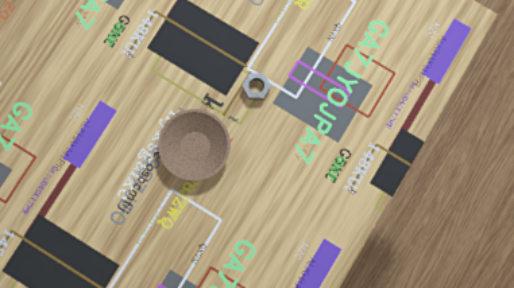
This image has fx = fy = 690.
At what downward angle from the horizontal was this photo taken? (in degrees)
83 degrees
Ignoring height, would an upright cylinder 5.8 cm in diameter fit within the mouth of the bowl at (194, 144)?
yes
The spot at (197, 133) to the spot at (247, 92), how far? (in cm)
8.4 cm
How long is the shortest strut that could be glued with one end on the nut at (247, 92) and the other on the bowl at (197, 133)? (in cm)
4.8 cm
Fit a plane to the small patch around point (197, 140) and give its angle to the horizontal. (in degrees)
1 degree
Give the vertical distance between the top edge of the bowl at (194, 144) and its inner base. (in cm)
2.4 cm
